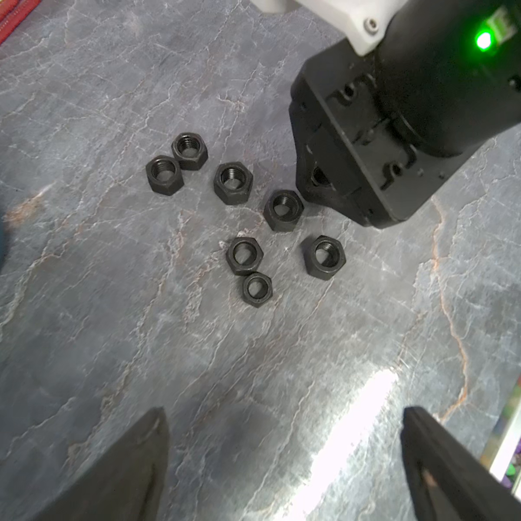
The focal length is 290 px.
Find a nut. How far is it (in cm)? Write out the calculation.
Pixel: (232, 178)
Edges: (233, 162), (233, 204)
Apparent span = 204 - 162 = 42 px
Actual span ≈ 2.7 cm
Depth = focal length × actual span / apparent span = 290 × 2.7 / 42 = 18.6 cm
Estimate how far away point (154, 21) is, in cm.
23.8
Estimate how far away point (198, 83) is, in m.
0.226
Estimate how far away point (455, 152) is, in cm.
10.5
